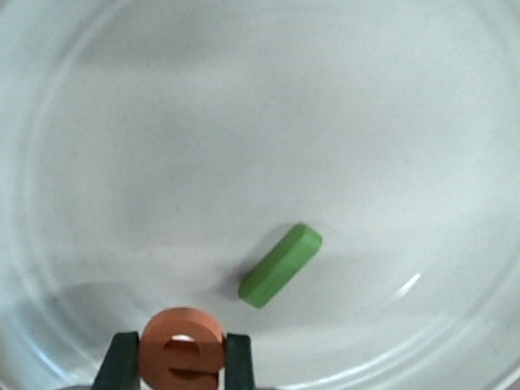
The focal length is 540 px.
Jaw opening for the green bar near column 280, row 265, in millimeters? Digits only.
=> 11
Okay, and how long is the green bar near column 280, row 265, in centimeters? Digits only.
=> 3.2
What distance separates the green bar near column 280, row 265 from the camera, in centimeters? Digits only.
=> 17.2
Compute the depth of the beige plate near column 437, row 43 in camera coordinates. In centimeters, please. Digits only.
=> 15.1
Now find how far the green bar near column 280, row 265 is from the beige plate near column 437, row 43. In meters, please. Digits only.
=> 0.081
